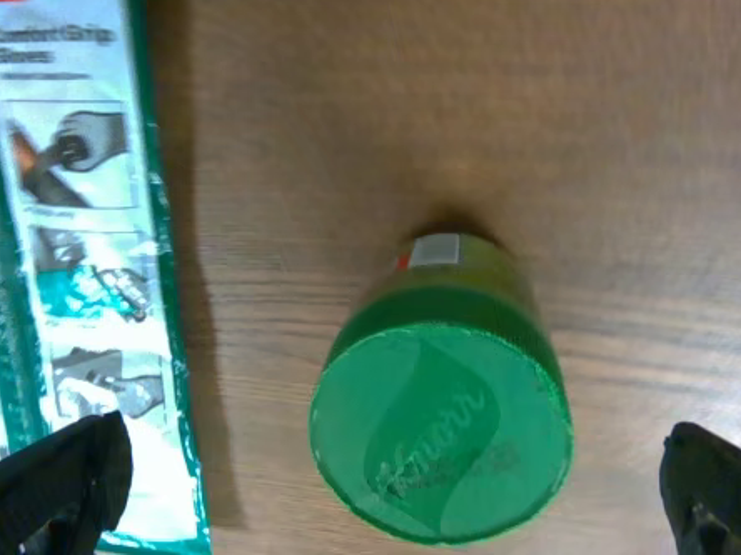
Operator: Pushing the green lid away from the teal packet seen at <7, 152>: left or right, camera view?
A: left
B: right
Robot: B: right
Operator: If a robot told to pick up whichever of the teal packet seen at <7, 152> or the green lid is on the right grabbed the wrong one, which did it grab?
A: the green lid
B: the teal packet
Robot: B: the teal packet
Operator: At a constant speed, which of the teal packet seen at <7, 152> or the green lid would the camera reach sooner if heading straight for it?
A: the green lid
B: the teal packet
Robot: A: the green lid
